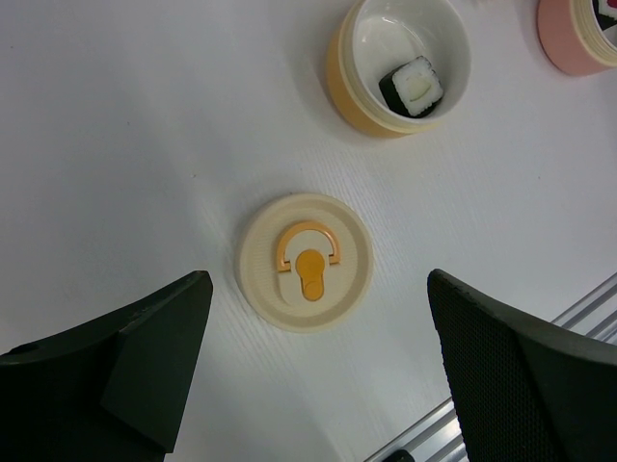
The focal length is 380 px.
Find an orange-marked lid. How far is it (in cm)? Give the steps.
Location: (304, 262)
Edges: (304, 194), (304, 331)
Span in pixels = 331 − 194 = 137 px
Physical span ≈ 11.1 cm
Depth = focal length × physical span ÷ span in pixels = 380 × 11.1 ÷ 137 = 30.8 cm
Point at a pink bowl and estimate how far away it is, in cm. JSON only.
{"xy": [569, 43], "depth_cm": 37.3}
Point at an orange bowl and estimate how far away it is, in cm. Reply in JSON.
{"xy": [347, 72], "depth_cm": 28.2}
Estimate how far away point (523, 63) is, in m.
0.392
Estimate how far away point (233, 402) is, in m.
0.307
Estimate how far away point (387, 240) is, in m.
0.347
